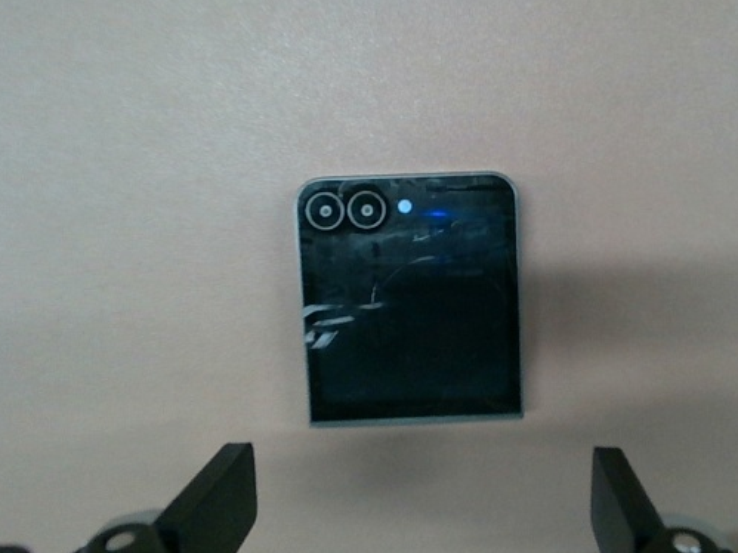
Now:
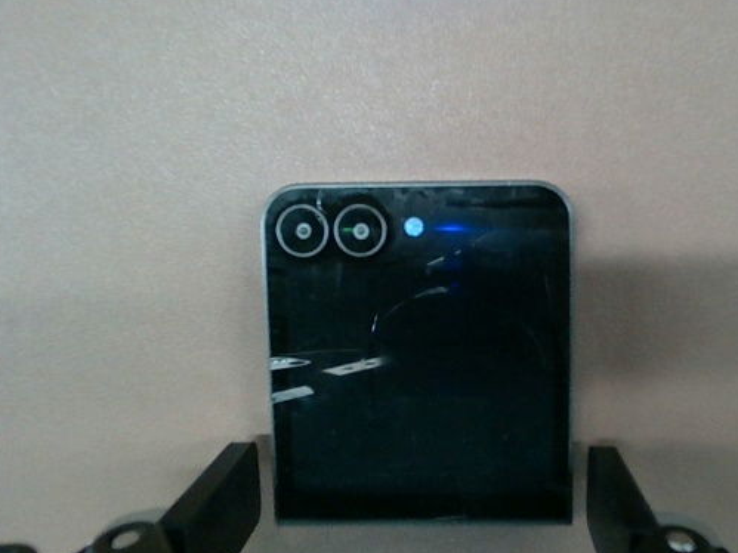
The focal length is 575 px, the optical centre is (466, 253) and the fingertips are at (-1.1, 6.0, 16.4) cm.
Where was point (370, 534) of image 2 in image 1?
[378, 438]
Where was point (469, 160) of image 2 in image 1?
[443, 158]
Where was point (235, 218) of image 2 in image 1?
[269, 204]
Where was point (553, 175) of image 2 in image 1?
[504, 167]
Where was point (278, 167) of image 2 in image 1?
[301, 165]
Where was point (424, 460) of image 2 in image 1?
[416, 378]
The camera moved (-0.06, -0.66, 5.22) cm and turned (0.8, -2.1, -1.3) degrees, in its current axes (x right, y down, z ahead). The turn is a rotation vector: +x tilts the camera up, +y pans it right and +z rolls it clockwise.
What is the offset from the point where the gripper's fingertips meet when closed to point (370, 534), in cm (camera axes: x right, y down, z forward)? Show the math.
Match in image 1: (378, 438)
Lens distortion: small
With the camera's turn undone = (378, 438) rotated by (-0.8, 2.1, 1.3) degrees = (395, 444)
Shift in y = 444 - 534 = -90 px
Pixels from centre = 444 - 253 = 191 px
Depth = (focal length * move down - pixels from centre * move ahead) / shift = (575 * (-0.66) - 191 * 5.22) / (-90) = (-379.5 - 997.02) / (-90) = -1376.52 / (-90) = 15.3 cm
Right of the camera = (x - centre x) * depth / focal length = (370 - 466) * 15.3 / 575 = -2.6 cm
Down from the camera = (y - centre y) * depth / focal length = (534 - 253) * 15.3 / 575 = 7.5 cm
Offset = (right, down, depth) - fingertips = (-2.6, 7.5, 15.3) - (-1.1, 6.0, 16.4) = (-1.5, 1.5, -1.1) cm
Between the fingers? maybe
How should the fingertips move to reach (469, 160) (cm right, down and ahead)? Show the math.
Match in image 1: (443, 158)
Lens distortion: small
With the camera's turn undone = (443, 158) rotated by (-0.8, 2.1, 1.3) degrees = (466, 166)
Shift in y = 166 - 160 = 6 px, too small to triangulate
Depth by eye: about 14.4 cm
Right of the camera = (x - centre x) * depth / focal length = (469 - 466) * 14.4 / 575 = 0.1 cm
Down from the camera = (y - centre y) * depth / focal length = (160 - 253) * 14.4 / 575 = -2.3 cm
Offset = (right, down, depth) - fingertips = (0.1, -2.3, 14.4) - (-1.1, 6.0, 16.4) = (1.2, -8.3, -2.0) cm
Between the fingers? no
